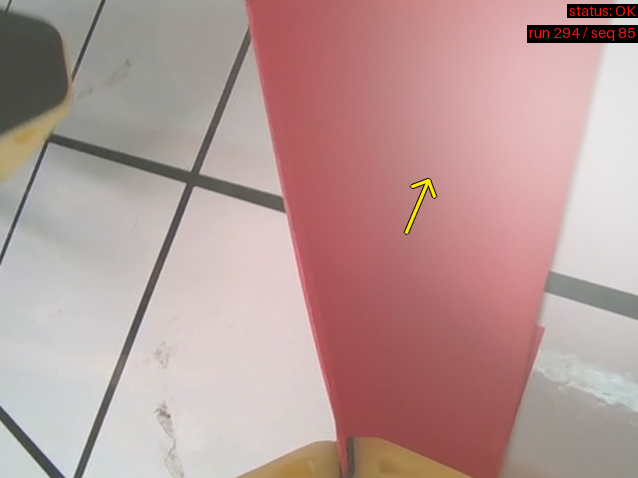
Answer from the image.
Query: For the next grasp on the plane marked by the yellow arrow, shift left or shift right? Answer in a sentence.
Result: With the gripper as reference, the plane marked by the yellow arrow sits to the right.
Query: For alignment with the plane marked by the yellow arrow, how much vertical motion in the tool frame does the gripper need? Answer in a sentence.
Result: In the end effector frame, the vertical misalignment between the approach axis and the plane marked by the yellow arrow is 3.8 cm up.
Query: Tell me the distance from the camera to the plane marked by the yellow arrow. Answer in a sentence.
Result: The estimated depth of the plane marked by the yellow arrow from the camera is 11.4 cm.
